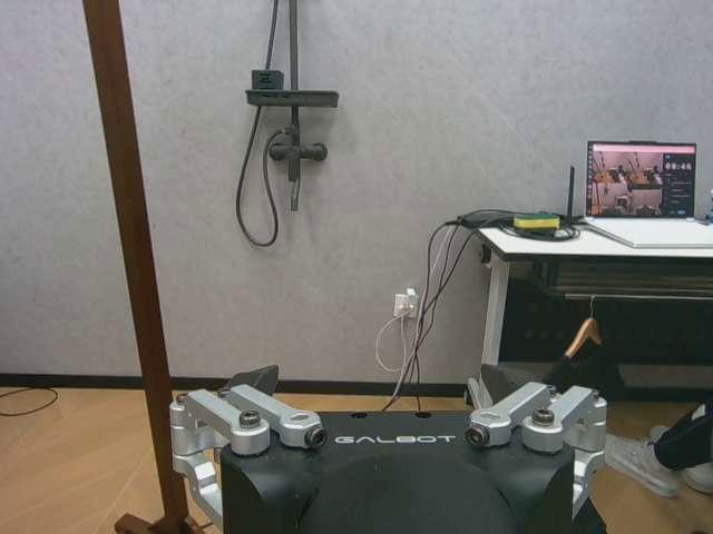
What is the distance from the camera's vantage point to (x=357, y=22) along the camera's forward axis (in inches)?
53.72

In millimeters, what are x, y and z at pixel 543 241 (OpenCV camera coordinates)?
(483, -81, 1145)

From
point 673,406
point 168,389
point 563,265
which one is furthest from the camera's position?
point 673,406

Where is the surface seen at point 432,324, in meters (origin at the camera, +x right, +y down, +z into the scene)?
(0.280, 0.195, 1.663)

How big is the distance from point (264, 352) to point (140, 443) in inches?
20.27

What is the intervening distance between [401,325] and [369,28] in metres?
1.02

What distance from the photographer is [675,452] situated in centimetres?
114.7

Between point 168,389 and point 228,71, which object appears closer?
point 168,389

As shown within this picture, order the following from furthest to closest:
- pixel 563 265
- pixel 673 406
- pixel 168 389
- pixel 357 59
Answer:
1. pixel 673 406
2. pixel 357 59
3. pixel 563 265
4. pixel 168 389

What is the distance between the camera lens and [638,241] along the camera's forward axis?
110.1 centimetres

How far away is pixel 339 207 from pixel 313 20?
59.4cm

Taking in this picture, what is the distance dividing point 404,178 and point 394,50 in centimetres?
40.4

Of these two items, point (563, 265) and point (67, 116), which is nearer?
point (563, 265)

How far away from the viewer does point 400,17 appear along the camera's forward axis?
1357 mm

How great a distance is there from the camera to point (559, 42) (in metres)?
1.37

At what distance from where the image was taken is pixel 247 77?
1413 mm

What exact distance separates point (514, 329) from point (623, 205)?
504 millimetres

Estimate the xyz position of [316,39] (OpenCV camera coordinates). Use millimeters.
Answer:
(-133, -741, 1380)

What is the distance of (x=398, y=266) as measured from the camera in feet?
5.25

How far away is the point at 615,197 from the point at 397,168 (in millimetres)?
679

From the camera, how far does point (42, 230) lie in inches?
62.27

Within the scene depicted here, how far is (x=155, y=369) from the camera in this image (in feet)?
2.82

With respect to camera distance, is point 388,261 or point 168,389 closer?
point 168,389
